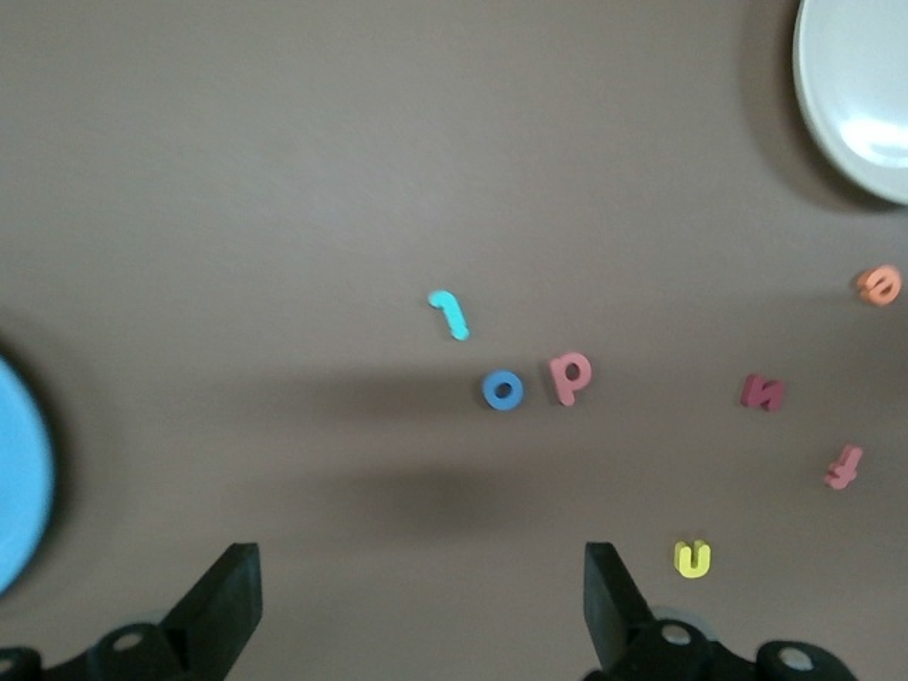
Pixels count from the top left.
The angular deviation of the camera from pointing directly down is 9°.
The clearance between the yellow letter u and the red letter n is 10.0 centimeters.
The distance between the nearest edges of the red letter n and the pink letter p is 11.1 centimeters.
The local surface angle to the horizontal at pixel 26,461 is 29°.
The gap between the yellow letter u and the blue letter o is 15.7 centimeters.
